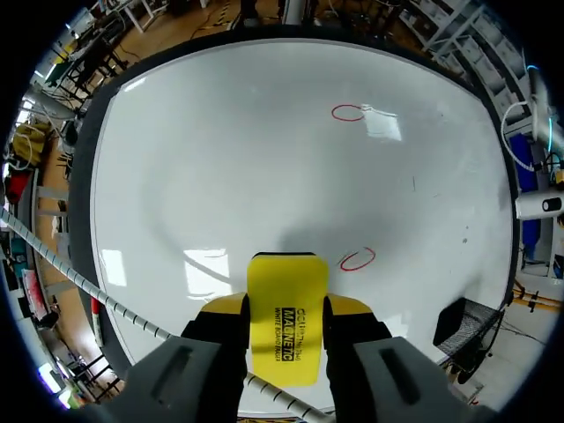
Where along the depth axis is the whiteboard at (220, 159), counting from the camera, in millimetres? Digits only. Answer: 173
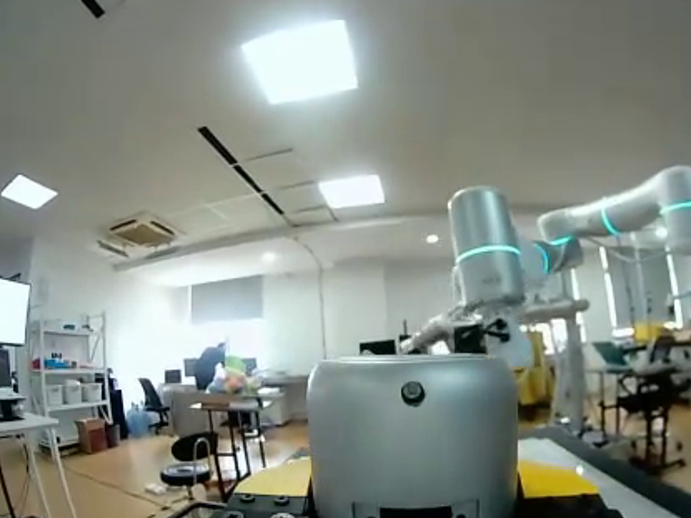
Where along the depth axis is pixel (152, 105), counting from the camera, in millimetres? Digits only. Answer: 1986
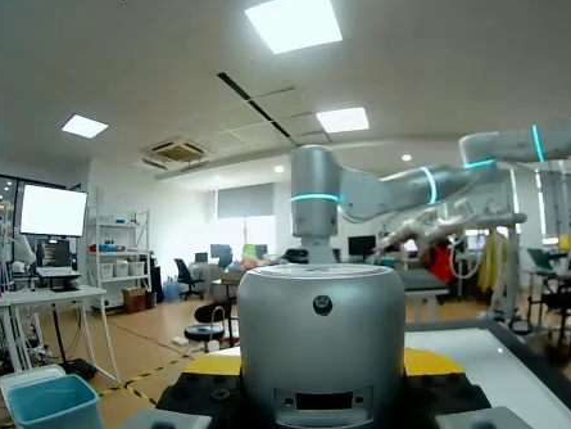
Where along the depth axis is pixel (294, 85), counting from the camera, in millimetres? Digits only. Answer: 2581
